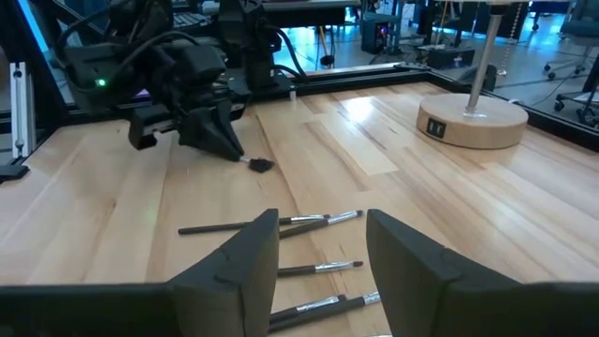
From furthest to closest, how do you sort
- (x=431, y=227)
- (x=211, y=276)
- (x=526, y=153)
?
(x=526, y=153) > (x=431, y=227) > (x=211, y=276)

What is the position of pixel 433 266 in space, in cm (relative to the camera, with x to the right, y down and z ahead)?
(3.0, 2.1, 6.6)

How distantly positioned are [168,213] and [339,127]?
279 millimetres

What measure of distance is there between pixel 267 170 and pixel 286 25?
0.63 meters

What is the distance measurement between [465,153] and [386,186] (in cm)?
13.6

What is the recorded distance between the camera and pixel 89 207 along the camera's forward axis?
32.0 centimetres

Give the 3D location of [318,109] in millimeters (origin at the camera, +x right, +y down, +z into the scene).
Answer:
(39, -111, 546)

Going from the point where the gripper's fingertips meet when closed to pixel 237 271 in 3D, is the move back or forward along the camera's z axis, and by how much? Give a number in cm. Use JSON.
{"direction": "back", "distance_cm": 4.7}

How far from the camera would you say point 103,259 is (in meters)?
0.26

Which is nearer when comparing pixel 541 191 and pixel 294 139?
pixel 541 191

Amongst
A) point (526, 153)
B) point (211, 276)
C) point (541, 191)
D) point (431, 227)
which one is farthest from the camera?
point (526, 153)

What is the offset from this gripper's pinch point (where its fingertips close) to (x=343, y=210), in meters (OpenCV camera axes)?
(0.037, 0.021, 0.194)

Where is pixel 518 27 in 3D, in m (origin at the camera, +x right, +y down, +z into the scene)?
(3.088, -1.988, 4.167)

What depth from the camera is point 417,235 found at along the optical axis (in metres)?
0.08

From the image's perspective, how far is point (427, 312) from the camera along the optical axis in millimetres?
67

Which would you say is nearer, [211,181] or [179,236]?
[179,236]

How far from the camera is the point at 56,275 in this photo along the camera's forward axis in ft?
0.80

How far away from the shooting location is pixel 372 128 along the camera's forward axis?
0.47 metres

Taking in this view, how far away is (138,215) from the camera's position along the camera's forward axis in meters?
0.31

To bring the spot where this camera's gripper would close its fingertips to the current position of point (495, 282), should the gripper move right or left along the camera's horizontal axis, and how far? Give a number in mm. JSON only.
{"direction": "right", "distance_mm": 29}

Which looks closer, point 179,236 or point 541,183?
point 179,236

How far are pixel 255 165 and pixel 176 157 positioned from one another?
4.51 inches

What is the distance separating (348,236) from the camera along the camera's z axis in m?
0.27

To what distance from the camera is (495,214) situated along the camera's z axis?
28.9 cm

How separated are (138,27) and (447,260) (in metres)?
0.42

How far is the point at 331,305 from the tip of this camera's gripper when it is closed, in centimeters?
12.8

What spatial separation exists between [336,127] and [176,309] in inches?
17.76
